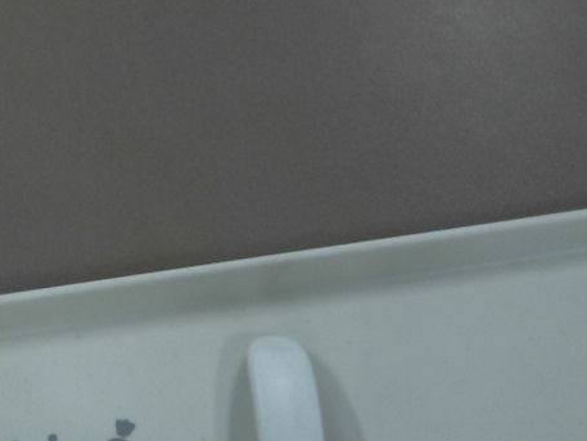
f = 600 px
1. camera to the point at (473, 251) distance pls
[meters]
0.177 m
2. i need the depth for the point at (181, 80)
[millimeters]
197 mm
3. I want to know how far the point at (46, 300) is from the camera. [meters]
0.162 m
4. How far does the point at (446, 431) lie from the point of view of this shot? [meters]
0.162 m
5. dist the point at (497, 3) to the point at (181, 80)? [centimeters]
11.2 cm
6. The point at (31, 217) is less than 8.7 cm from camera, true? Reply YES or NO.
NO
